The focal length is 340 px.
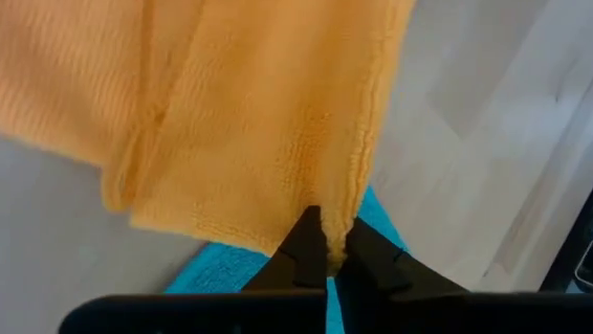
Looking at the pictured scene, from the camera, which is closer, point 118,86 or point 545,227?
point 118,86

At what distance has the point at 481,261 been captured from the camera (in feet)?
0.795

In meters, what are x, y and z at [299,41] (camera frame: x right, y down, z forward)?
(0.001, -0.044, 0.119)

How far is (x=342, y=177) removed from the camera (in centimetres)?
9.9

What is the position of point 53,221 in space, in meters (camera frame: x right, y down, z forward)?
(-0.083, 0.019, 0.114)

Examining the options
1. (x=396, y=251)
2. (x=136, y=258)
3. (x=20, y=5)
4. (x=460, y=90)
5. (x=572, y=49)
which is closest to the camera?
(x=396, y=251)

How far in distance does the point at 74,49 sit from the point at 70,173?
0.132ft

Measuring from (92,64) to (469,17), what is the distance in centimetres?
18.3

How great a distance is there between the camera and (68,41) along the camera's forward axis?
0.339 ft

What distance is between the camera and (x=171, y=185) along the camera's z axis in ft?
0.402

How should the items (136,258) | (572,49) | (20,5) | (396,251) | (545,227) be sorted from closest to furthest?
(396,251), (20,5), (136,258), (572,49), (545,227)

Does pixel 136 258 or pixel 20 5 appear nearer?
pixel 20 5

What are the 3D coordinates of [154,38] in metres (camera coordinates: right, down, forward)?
(-0.048, -0.044, 0.114)

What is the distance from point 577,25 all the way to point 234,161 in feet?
0.852

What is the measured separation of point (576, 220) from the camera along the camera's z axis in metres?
0.297

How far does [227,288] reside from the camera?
0.147 m

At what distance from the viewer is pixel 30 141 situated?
0.347ft

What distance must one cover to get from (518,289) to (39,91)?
1.107ft

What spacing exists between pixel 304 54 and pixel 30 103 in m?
0.088

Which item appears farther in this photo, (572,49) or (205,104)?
(572,49)

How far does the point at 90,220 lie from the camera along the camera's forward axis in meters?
0.119

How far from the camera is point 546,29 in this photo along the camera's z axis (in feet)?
0.712

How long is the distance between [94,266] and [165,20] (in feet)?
0.301
